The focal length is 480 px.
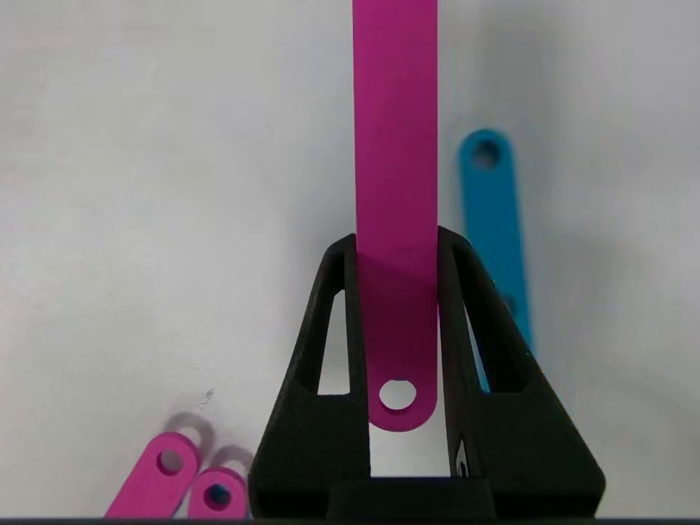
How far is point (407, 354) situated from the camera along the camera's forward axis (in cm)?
12.4

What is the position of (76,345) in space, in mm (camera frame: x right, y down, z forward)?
(-102, 31, 178)

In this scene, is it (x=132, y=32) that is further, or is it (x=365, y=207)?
(x=132, y=32)

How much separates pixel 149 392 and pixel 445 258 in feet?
0.407

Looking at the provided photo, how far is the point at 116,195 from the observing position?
0.578 ft

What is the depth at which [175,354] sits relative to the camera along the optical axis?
17.5 cm

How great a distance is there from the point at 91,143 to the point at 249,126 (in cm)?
5.9

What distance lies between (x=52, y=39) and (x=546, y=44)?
0.182 metres

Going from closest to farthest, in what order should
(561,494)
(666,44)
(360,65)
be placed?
(561,494) < (360,65) < (666,44)

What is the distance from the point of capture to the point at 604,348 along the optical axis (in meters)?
0.163

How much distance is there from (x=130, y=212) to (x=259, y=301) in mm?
58

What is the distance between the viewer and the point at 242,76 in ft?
0.576

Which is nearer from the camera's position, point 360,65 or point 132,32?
point 360,65

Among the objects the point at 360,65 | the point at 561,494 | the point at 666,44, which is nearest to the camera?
the point at 561,494

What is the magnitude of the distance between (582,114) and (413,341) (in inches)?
4.15

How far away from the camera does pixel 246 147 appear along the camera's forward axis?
6.83 inches

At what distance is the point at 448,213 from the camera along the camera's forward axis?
16.6 centimetres

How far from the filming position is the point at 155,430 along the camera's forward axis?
0.175 meters

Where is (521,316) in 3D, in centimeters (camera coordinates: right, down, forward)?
(5.7, 1.8, 15.6)

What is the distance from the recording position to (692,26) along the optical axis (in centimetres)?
16.2

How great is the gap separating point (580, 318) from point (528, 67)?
9.0 cm

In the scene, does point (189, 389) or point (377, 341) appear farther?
point (189, 389)

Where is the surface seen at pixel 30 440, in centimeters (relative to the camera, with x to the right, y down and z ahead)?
(-12.1, 6.7, 18.0)
